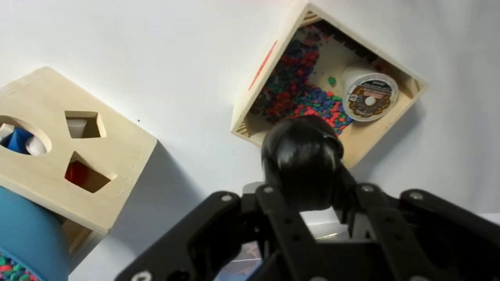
Input: To get the wooden box at (349, 50) to the horizontal middle of the wrist-camera image, which way does it need to be moved sideways?
Output: left
Input: With fingers that open to 9 cm, is the white container at (370, 87) too wide for the gripper to close around it?
Output: nope
Input: From the white container at (370, 87) to the wooden box at (349, 50): what is the 3D move in camera-relative left/right, up/down and forward/back? [centimetres]
Output: 0.9 cm to the left, 4.4 cm up, 3.0 cm forward
